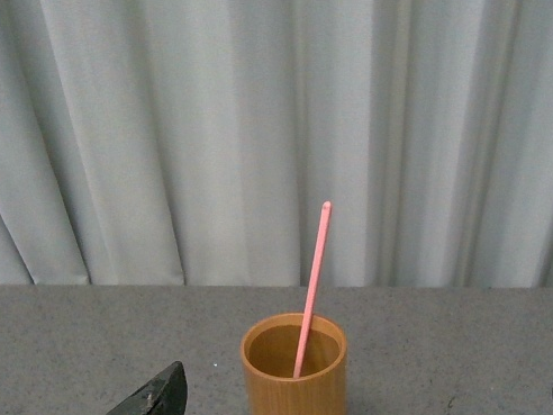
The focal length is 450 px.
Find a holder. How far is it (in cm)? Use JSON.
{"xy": [293, 399], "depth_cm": 32.2}
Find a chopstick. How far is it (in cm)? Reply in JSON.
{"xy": [310, 289], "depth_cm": 36.9}
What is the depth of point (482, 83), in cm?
53.8
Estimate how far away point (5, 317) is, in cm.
58.9
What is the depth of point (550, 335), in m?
0.564
